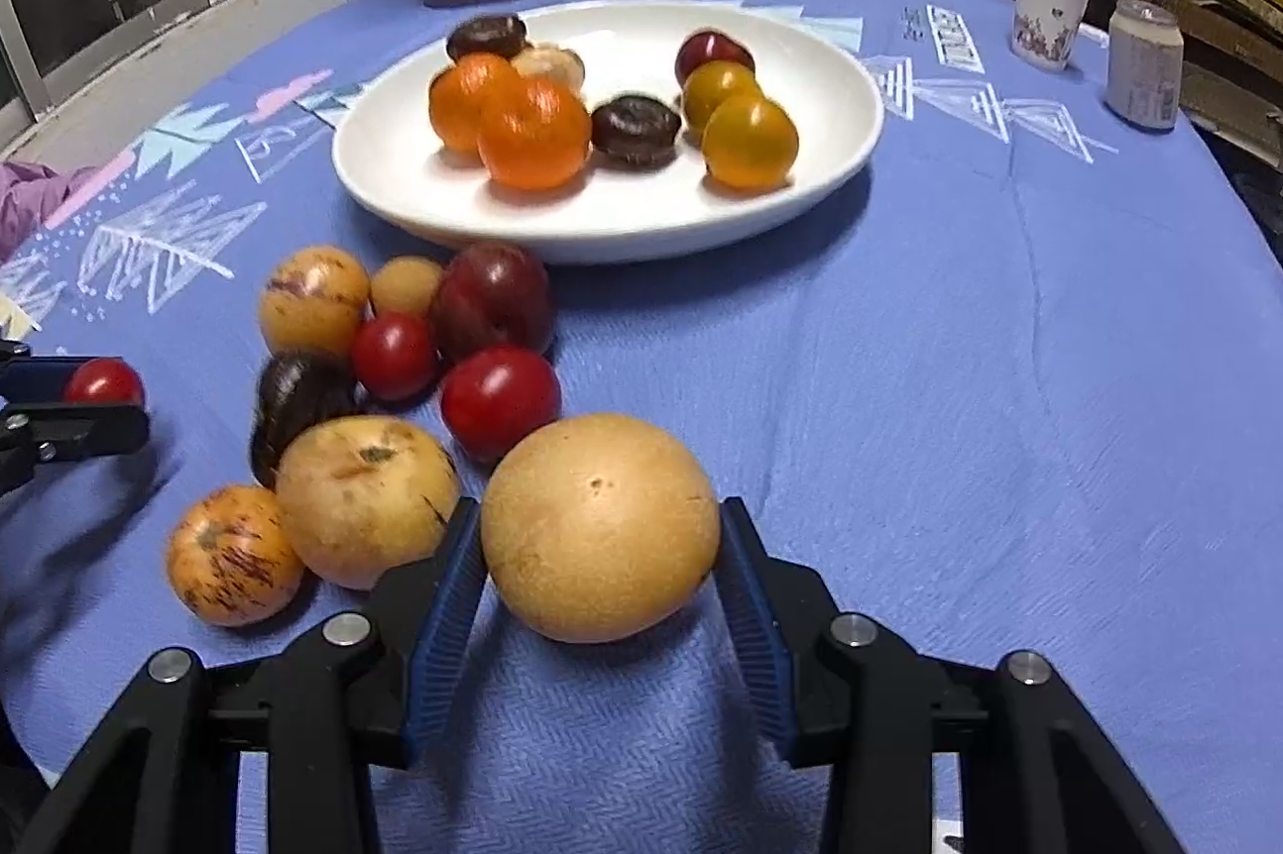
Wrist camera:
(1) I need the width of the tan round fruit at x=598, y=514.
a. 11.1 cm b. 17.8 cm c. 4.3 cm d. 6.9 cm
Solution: c
